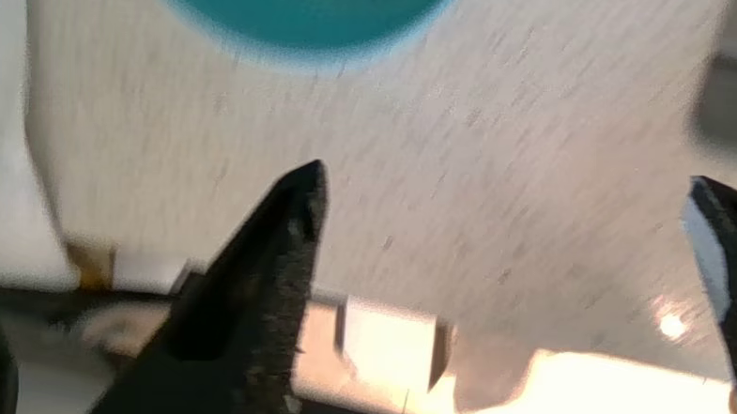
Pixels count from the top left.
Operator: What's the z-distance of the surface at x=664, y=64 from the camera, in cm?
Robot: 21.9 cm
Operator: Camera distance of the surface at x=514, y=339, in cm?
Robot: 26.3 cm
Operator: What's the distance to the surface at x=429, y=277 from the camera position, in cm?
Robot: 26.0 cm
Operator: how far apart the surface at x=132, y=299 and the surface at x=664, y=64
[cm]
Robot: 26.7 cm
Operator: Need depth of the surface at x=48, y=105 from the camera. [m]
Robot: 0.274 m
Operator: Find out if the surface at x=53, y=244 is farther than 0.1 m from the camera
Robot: yes
